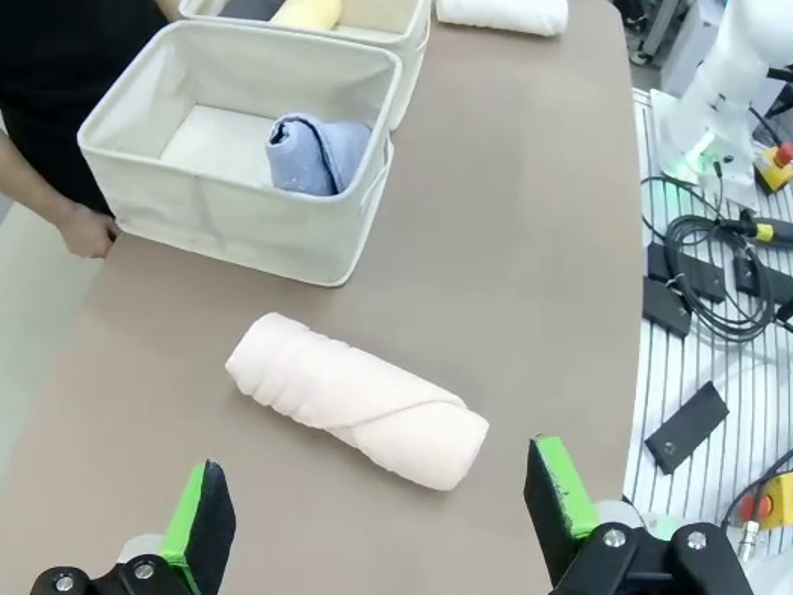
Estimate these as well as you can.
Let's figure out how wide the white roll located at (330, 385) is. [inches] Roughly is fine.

3 inches.

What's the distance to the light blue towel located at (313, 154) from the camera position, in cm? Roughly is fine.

45 centimeters.

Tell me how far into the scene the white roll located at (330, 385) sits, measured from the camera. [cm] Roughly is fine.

44 centimeters.

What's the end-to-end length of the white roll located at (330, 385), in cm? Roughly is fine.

21 centimeters.

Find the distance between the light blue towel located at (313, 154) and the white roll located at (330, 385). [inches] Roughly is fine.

8 inches.

